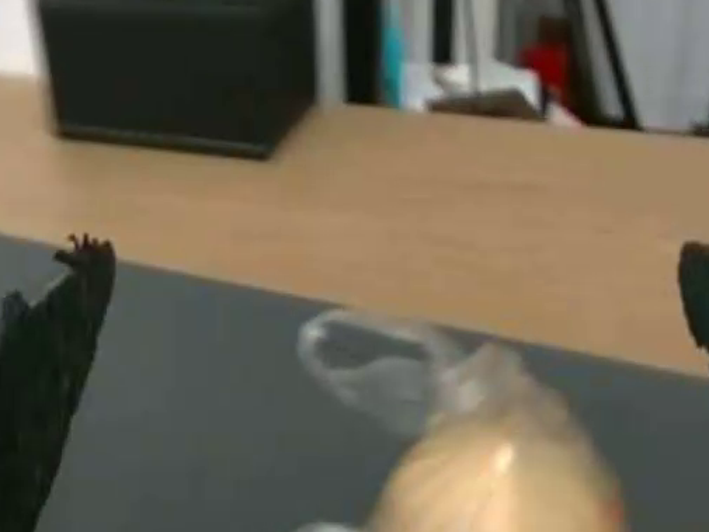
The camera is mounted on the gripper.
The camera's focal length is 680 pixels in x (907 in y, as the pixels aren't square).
the depth at the dark grey mat near (x=232, y=433) in centimeters? -> ~30.5 cm.
the depth at the point at (x=296, y=504) in centimeters? -> ~27.4 cm.
the depth at the point at (x=426, y=386) in centimeters? -> ~32.5 cm.
the depth at the point at (x=97, y=45) in centimeters? -> ~53.8 cm.
the depth at the point at (x=678, y=11) in centimeters? -> ~262.5 cm.
